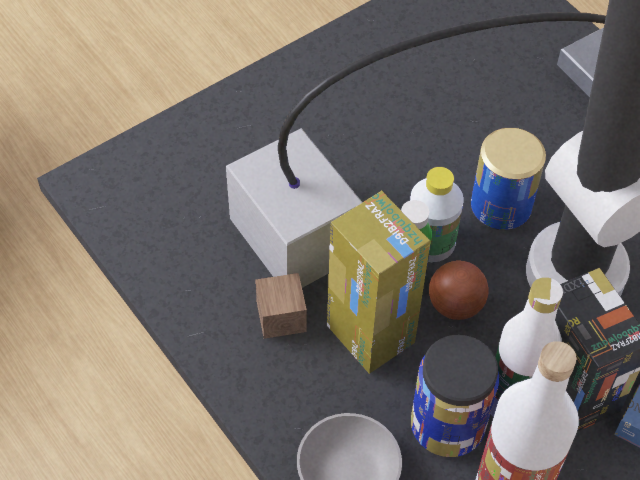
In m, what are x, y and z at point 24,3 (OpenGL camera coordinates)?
(-0.646, 0.517, -2.749)

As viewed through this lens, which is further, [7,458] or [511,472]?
[7,458]

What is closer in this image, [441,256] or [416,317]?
[416,317]

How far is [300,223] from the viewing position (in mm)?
1376

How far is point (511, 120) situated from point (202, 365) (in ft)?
1.691

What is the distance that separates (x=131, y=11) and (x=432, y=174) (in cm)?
151.1

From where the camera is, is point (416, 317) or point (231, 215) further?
point (231, 215)

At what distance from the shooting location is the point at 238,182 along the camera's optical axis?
1.408 meters

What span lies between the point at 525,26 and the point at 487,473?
2.286 feet

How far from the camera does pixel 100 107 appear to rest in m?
2.588

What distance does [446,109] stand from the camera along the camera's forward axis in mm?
1608

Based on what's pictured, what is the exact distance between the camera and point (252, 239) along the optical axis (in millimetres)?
1465

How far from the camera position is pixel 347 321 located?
1365mm

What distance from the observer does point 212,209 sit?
4.976ft

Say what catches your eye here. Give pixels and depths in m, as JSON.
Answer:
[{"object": "bottle", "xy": [533, 422], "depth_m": 1.125}, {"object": "cube", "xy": [281, 305], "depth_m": 1.386}]

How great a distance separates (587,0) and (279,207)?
1605 mm

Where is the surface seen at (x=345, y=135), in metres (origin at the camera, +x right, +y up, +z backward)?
(0.032, 0.132, -1.583)

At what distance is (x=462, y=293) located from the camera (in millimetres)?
1385
